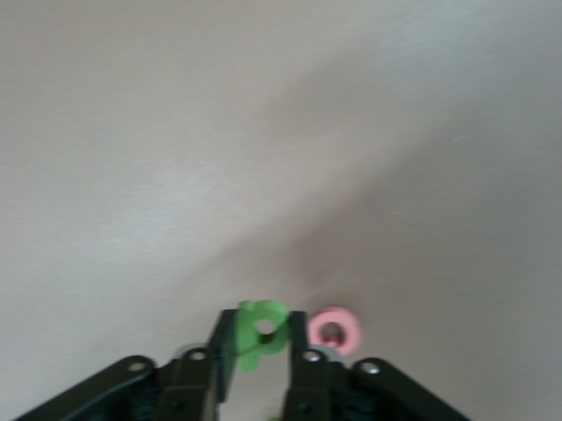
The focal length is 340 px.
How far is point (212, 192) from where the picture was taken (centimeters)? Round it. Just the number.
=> 21
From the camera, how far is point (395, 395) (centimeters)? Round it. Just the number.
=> 10
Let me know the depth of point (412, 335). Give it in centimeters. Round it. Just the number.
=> 22
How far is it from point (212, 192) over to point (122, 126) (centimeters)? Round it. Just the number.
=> 7
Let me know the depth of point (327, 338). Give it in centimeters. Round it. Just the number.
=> 22
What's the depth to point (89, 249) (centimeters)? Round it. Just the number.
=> 22
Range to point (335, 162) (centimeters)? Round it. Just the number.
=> 20
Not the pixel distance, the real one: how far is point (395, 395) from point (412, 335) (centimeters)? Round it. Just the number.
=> 14
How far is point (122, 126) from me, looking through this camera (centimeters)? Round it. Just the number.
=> 20
